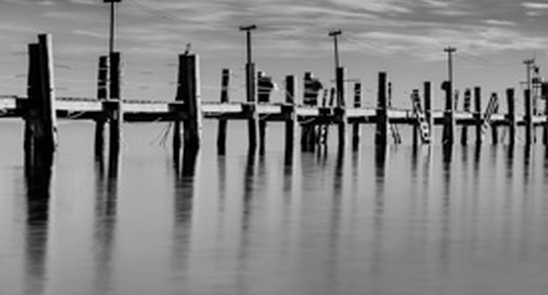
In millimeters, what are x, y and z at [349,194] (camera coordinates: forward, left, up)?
(24804, -1644, -1014)

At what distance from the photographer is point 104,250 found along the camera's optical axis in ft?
44.8

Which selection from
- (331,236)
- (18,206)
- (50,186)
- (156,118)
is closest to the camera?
(331,236)

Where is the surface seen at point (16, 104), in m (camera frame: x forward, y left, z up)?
(33.50, 7.46, 1.25)

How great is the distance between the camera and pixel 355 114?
55127 mm

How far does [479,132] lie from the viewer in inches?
2939

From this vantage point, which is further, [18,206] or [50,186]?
[50,186]

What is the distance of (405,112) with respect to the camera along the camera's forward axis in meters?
62.4

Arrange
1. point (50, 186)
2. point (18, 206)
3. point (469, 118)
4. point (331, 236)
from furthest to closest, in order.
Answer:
point (469, 118) → point (50, 186) → point (18, 206) → point (331, 236)

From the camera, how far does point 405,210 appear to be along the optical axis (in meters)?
20.5

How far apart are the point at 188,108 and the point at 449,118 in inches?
1224

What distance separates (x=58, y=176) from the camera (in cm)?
2948

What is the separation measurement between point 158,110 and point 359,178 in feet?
34.6

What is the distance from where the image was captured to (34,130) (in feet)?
110

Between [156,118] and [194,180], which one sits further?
[156,118]

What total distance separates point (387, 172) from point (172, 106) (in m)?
8.81

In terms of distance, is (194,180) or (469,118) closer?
(194,180)

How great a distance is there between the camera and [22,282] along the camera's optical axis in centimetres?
1086

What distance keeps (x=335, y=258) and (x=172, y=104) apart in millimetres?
27326

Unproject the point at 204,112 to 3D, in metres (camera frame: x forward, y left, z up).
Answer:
(41.34, 2.51, 1.26)

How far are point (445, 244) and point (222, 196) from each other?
9032 mm

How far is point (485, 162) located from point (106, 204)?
96.0ft

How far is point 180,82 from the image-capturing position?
40.2 metres
